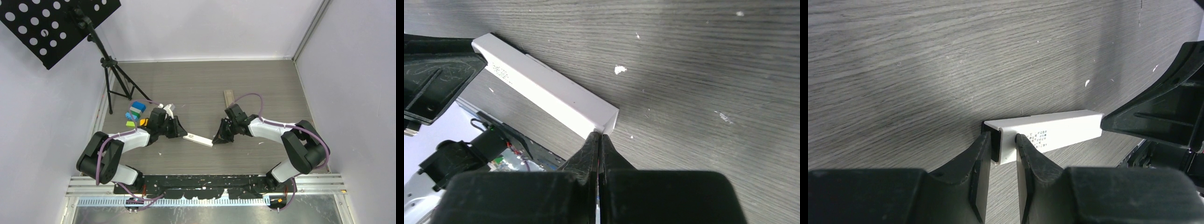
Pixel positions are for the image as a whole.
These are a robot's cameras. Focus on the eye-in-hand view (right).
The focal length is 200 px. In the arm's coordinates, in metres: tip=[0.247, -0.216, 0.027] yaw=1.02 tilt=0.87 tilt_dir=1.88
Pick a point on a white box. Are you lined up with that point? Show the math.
White box: at (1055, 128)
Spot straight below the gripper: (1001, 137)
Gap right in the image ~ 0.053 m
Gap up in the image ~ -0.003 m
Image right, in the arm's axes = (cos(yaw), sin(yaw)) = (cos(1.02), sin(1.02)) = (0.523, 0.852)
Image up, in the arm's axes = (-sin(yaw), cos(yaw)) = (-0.852, 0.523)
Move = gap right * image right + gap up * image up = 0.053 * (0.523, 0.852) + (-0.003) * (-0.852, 0.523) = (0.030, 0.044) m
New position = tip + move = (0.247, -0.216) + (0.030, 0.044) = (0.277, -0.172) m
Distance to move = sqrt(0.030**2 + 0.044**2) = 0.053 m
Lined up (within 0.02 m)? 0.053 >= 0.02, so no
